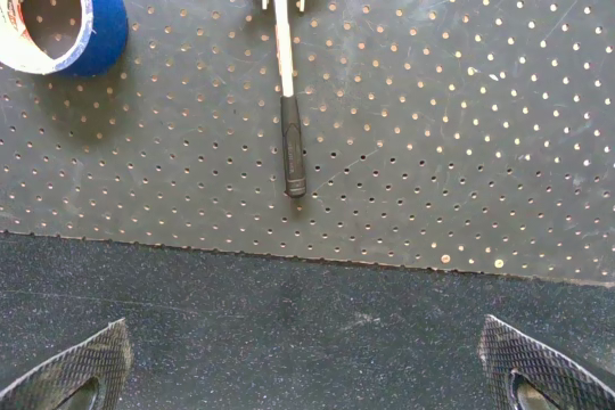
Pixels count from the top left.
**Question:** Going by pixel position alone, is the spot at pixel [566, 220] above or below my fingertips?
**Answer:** Above

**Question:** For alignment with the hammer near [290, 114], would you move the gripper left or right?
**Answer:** Left

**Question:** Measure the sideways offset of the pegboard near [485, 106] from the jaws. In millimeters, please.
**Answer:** Right: 143 millimeters

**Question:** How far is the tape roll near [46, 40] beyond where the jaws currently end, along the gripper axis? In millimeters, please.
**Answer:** 250 millimeters

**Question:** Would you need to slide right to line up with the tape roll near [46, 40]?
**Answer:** No

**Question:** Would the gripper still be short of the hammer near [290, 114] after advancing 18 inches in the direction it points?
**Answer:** No

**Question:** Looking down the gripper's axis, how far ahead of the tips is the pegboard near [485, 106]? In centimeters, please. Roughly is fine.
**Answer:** 24 centimeters

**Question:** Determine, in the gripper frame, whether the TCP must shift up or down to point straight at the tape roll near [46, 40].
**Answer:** Up

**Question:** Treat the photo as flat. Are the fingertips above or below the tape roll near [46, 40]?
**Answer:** Below

